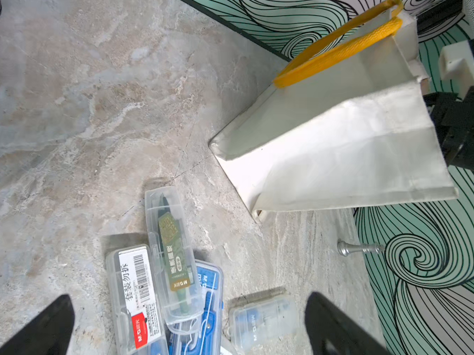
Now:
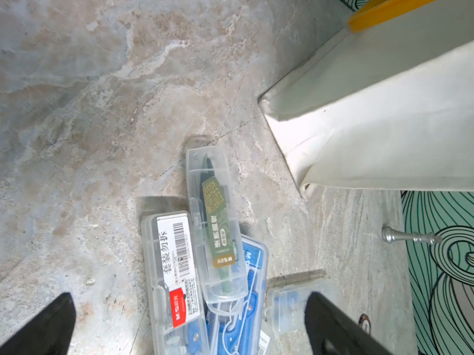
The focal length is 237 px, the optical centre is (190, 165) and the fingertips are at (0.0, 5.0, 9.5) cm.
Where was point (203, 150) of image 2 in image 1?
[159, 190]
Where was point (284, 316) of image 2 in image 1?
[246, 333]
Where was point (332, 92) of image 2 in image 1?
[267, 134]
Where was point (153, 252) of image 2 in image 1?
[115, 283]
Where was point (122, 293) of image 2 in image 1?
[91, 324]
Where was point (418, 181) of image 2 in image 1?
[335, 201]
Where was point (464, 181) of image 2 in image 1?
[364, 198]
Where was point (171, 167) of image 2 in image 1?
[132, 208]
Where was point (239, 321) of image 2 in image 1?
[199, 339]
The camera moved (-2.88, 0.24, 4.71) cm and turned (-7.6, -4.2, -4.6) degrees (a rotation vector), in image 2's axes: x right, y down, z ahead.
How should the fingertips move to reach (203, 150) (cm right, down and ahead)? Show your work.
In image 1: (159, 190)
Lens distortion: small
Corrected for the turn = (159, 190) rotated by (7.6, 4.2, 4.6) degrees = (176, 157)
Disparity in x = 176 − 203 = -27 px
Pixels from centre = 176 − 190 = -14 px
Depth = (focal length × move right − pixels from centre × move ahead) / disparity = (237 × (-2.88) − (-14) × 4.71) / (-27) = (-682.56 − (-65.94)) / (-27) = -616.62 / (-27) = 22.8 cm
Right of the camera = (x − centre x) × depth / focal length = (203 − 190) × 22.8 / 237 = 1.3 cm
Down from the camera = (y − centre y) × depth / focal length = (150 − 165) × 22.8 / 237 = -1.4 cm
Offset = (right, down, depth) − fingertips = (1.3, -1.4, 22.8) − (0.0, 5.0, 9.5) = (1.3, -6.4, 13.3) cm
Would closing now pinch that exact spot? no
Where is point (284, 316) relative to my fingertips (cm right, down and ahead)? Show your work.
In image 1: (246, 333)
Lens distortion: small
Corrected for the turn = (246, 333) rotated by (7.6, 4.2, 4.6) degrees = (248, 296)
Disparity in x = 248 − 284 = -36 px
Pixels from centre = 248 − 190 = 58 px
Depth = (focal length × move right − pixels from centre × move ahead) / disparity = (237 × (-2.88) − 58 × 4.71) / (-36) = (-682.56 − 273.18) / (-36) = -955.74 / (-36) = 26.5 cm
Right of the camera ≈ 10.6 cm
Down from the camera ≈ 15.7 cm
Offset = (right, down, depth) − fingertips = (10.6, 15.7, 26.5) − (0.0, 5.0, 9.5) = (10.6, 10.7, 17.0) cm
Would closing now pinch that exact spot? no
